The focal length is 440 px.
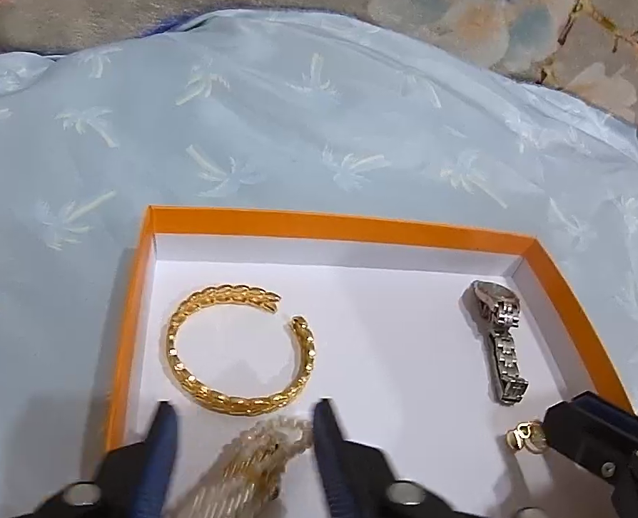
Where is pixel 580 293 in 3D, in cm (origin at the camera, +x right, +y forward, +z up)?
(17.4, 25.2, -1.8)

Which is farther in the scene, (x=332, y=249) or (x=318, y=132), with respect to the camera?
(x=318, y=132)

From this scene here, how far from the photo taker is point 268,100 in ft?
0.974

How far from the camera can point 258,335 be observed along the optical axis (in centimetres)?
17.6

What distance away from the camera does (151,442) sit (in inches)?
3.55

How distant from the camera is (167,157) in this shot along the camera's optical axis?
0.822ft

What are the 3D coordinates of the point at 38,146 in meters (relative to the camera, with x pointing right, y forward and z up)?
(-0.170, 0.226, 0.075)

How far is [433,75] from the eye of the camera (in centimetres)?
34.7

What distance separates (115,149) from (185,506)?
0.690ft

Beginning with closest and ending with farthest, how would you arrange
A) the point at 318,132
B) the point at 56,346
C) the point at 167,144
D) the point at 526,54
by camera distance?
the point at 56,346, the point at 167,144, the point at 318,132, the point at 526,54

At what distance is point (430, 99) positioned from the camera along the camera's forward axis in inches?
12.84

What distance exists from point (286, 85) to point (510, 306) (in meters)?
0.216

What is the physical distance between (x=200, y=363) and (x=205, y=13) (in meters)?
0.325

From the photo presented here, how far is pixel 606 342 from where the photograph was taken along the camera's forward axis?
0.228m

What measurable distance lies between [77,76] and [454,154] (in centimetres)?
29.1

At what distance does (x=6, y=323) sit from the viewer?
0.489 feet

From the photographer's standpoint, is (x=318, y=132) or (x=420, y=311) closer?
(x=420, y=311)

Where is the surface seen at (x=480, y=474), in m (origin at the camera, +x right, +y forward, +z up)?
(0.068, 0.151, -0.083)

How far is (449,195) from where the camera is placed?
0.941ft

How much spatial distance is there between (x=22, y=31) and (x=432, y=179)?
0.372 m

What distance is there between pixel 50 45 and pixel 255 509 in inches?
16.09

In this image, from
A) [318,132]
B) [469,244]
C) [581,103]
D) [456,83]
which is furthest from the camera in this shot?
[581,103]
